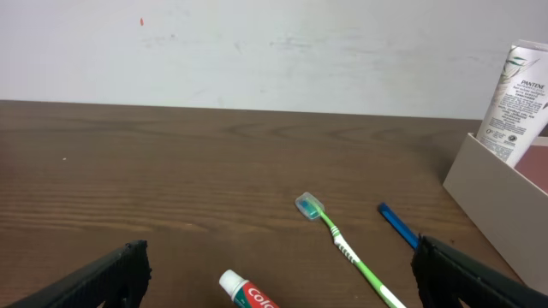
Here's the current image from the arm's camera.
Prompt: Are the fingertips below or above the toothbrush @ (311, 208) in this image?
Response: Below.

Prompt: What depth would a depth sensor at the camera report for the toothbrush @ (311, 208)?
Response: 346 millimeters.

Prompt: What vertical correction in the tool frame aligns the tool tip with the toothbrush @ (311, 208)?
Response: Down by 140 millimeters.

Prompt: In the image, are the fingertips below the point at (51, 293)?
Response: No.

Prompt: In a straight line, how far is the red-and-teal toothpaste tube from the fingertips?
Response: 170 millimeters.

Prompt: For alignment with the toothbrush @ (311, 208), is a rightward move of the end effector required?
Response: Yes.

